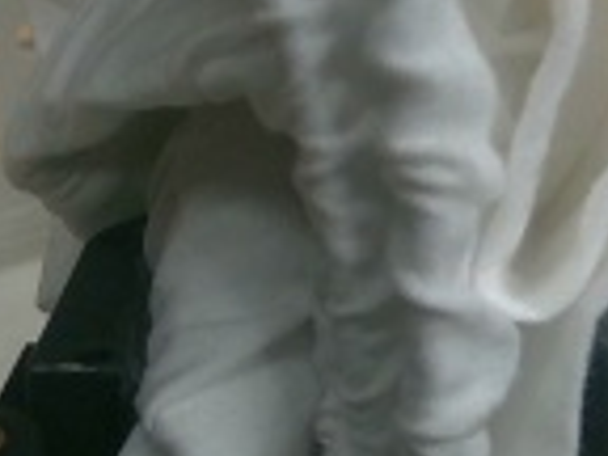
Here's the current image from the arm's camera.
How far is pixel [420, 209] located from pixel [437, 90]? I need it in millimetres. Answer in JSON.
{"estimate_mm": 8}
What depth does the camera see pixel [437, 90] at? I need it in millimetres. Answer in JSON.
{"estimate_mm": 63}
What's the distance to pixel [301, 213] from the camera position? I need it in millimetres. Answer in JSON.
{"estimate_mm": 81}
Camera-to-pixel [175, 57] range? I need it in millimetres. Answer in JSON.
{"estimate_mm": 80}
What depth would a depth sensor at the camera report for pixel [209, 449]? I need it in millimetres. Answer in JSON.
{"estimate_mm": 75}
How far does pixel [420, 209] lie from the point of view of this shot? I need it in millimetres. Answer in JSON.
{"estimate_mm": 65}
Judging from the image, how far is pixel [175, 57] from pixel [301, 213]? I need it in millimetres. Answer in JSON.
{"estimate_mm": 18}
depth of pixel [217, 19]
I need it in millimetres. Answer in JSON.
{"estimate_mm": 77}
